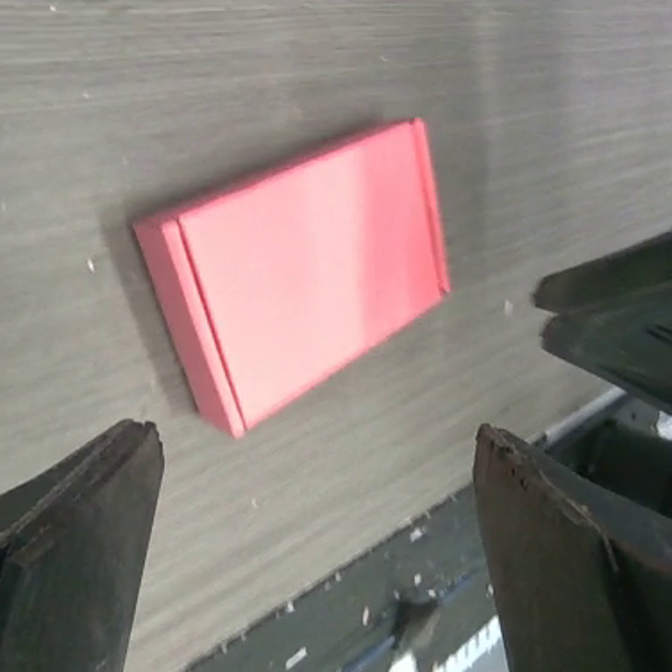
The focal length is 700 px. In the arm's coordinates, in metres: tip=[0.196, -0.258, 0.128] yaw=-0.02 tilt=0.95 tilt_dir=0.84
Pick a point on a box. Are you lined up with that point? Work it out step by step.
Box: pixel (286, 274)
Spot straight below the gripper: (80, 350)
Error right in the image: about 0.068 m
Error up in the image: about 0.022 m
Image right, in the arm's axes = (cos(yaw), sin(yaw)) = (cos(-0.02), sin(-0.02)) = (1.000, -0.020)
Image up, in the arm's axes = (-sin(yaw), cos(yaw)) = (0.020, 1.000)
Move = error right * image right + error up * image up = 0.068 * (1.000, -0.020) + 0.022 * (0.020, 1.000) = (0.068, 0.021) m
Goal = tip + move = (0.196, -0.258) + (0.068, 0.021) = (0.264, -0.237) m
Length of the move = sqrt(0.068^2 + 0.021^2) = 0.071 m
Lined up (within 0.02 m)? 0.071 >= 0.02, so no
